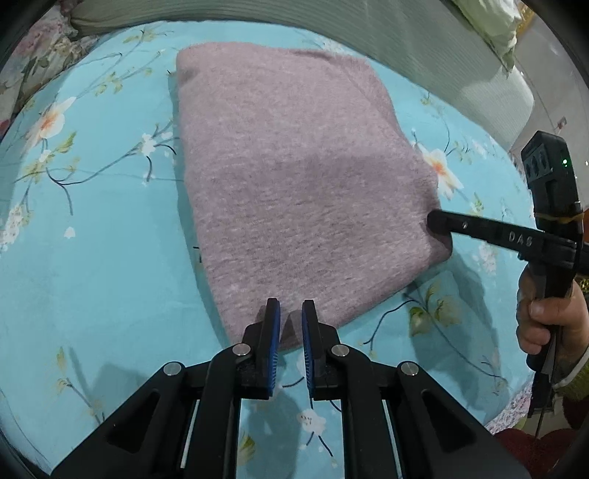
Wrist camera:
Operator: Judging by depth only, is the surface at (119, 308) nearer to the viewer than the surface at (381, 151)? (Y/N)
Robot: Y
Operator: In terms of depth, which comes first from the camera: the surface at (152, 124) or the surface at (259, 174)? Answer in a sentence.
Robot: The surface at (259, 174) is the nearer one.
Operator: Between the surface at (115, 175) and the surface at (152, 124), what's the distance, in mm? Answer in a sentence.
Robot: That's roughly 64 millimetres.
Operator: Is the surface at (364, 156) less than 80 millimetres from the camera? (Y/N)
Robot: N
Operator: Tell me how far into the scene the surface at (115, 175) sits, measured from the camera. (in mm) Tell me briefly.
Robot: 145 millimetres from the camera.
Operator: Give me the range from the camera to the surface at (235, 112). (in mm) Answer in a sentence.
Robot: That's 137 millimetres.
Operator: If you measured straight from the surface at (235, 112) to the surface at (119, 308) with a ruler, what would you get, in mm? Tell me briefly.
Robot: Around 156 millimetres, point to point.
